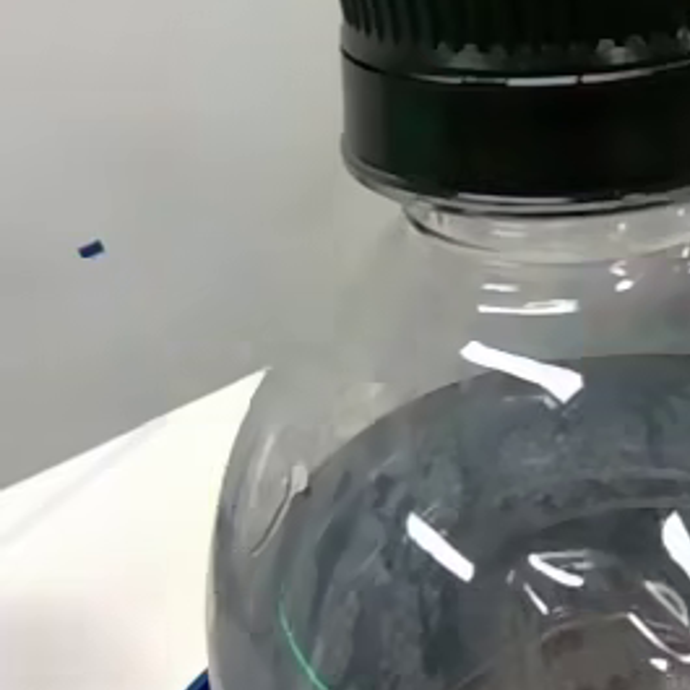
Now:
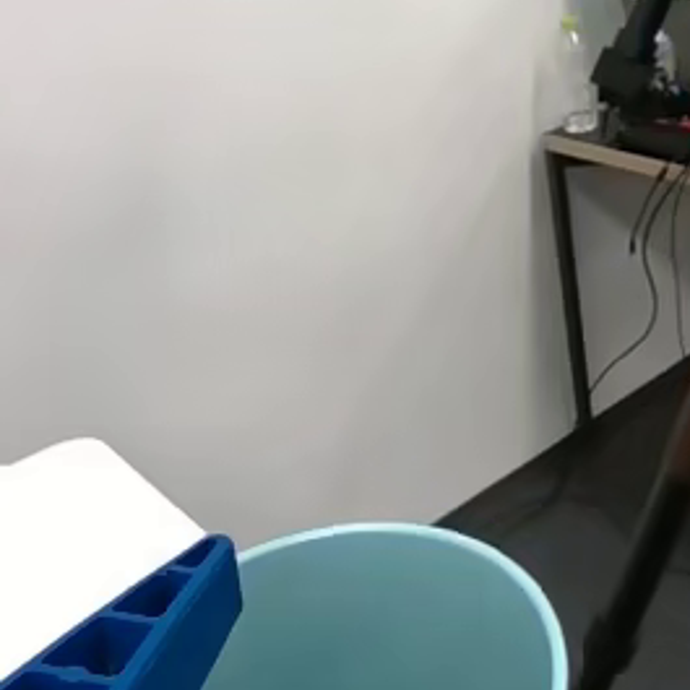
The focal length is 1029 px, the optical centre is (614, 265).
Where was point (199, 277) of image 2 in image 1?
[366, 233]
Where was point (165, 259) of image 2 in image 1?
[339, 216]
